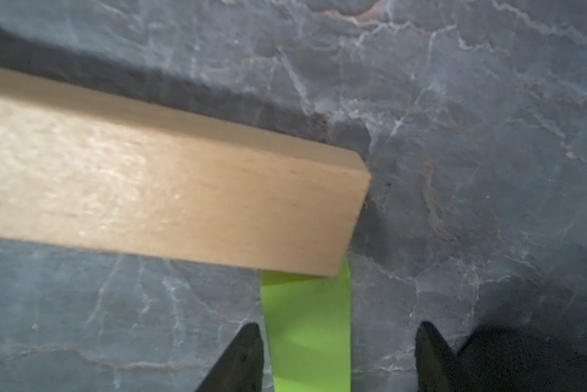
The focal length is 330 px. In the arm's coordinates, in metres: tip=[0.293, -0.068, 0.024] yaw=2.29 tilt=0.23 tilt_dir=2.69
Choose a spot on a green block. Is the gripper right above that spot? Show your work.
Green block: pixel (309, 361)
Going straight down, the gripper lands at: (338, 336)
Error right in the image ≈ -0.009 m
Error up in the image ≈ -0.009 m
Image right, in the arm's axes = (cos(yaw), sin(yaw)) = (cos(2.29), sin(2.29)) = (-0.659, 0.752)
Image up, in the arm's axes = (-sin(yaw), cos(yaw)) = (-0.752, -0.659)
Move = error right * image right + error up * image up = -0.009 * (-0.659, 0.752) + (-0.009) * (-0.752, -0.659) = (0.013, -0.001) m
New position = tip + move = (0.293, -0.068) + (0.013, -0.001) = (0.306, -0.069) m
Length of the move = sqrt(0.013^2 + (-0.001)^2) = 0.013 m
Lined up (within 0.02 m)? 0.013 < 0.02, so yes
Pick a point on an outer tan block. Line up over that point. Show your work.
Outer tan block: pixel (120, 182)
Going straight down, the gripper lands at: (338, 336)
Error right in the image ≈ -0.048 m
Error up in the image ≈ 0.053 m
Image right, in the arm's axes = (cos(yaw), sin(yaw)) = (cos(2.29), sin(2.29)) = (-0.659, 0.752)
Image up, in the arm's axes = (-sin(yaw), cos(yaw)) = (-0.752, -0.659)
Move = error right * image right + error up * image up = -0.048 * (-0.659, 0.752) + 0.053 * (-0.752, -0.659) = (-0.008, -0.071) m
New position = tip + move = (0.293, -0.068) + (-0.008, -0.071) = (0.285, -0.139) m
Length of the move = sqrt((-0.008)^2 + (-0.071)^2) = 0.071 m
Lined up to begin with (within 0.02 m)? 0.071 >= 0.02, so no
